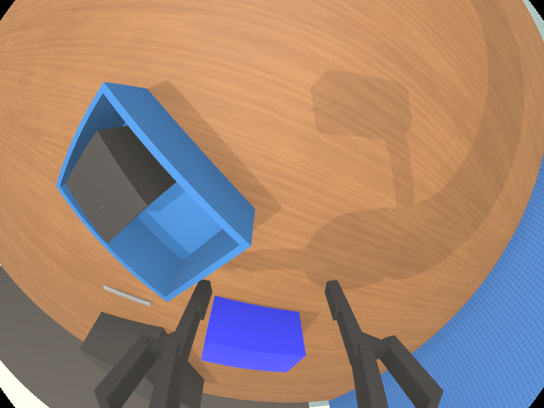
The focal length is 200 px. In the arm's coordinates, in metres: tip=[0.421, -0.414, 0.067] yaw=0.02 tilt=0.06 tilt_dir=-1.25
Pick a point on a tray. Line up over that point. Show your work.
Tray: pixel (174, 212)
Spot straight below the gripper: (267, 262)
Gap right in the picture ≈ -0.063 m
Gap up in the picture ≈ 0.043 m
Picture right, in the arm's axes = (cos(yaw), sin(yaw)) = (cos(0.02), sin(0.02)) = (1.000, 0.020)
Picture up, in the arm's axes = (-sin(yaw), cos(yaw)) = (-0.020, 1.000)
Move = gap right · picture right + gap up · picture up = -0.063 · (1.000, 0.020) + 0.043 · (-0.020, 1.000) = (-0.064, 0.042) m
Target = tip + move = (0.421, -0.414) + (-0.064, 0.042) = (0.357, -0.372) m
Length of the move = √((-0.064)² + 0.042²) = 0.077 m
Lined up to begin with (within 0.02 m)? 0.077 ≥ 0.02, so no
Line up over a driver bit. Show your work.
Driver bit: pixel (127, 296)
Spot straight below the gripper: (267, 262)
Gap right in the picture ≈ -0.148 m
Gap up in the picture ≈ -0.057 m
Picture right, in the arm's axes = (cos(yaw), sin(yaw)) = (cos(0.02), sin(0.02)) = (1.000, 0.020)
Picture up, in the arm's axes = (-sin(yaw), cos(yaw)) = (-0.020, 1.000)
Move = gap right · picture right + gap up · picture up = -0.148 · (1.000, 0.020) + (-0.057) · (-0.020, 1.000) = (-0.147, -0.060) m
Target = tip + move = (0.421, -0.414) + (-0.147, -0.060) = (0.274, -0.474) m
Length of the move = √((-0.147)² + (-0.060)²) = 0.159 m
Lined up to begin with (within 0.02 m)? 0.159 ≥ 0.02, so no
